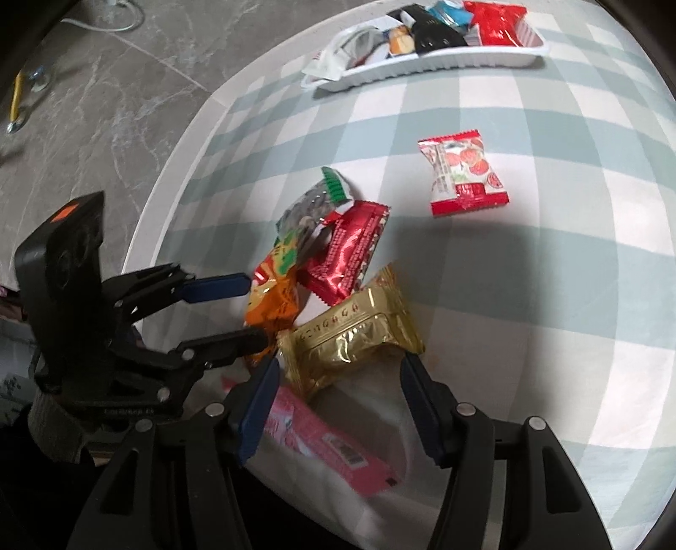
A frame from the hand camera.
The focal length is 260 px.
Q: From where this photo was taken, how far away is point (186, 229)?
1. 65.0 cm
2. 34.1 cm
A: 2
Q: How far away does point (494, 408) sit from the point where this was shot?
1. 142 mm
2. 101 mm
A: 2
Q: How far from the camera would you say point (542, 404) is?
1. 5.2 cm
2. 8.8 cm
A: 2
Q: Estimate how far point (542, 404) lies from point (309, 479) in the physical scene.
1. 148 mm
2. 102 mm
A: 1
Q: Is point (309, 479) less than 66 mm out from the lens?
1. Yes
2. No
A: 2
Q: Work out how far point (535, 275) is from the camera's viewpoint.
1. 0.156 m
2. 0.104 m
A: 2
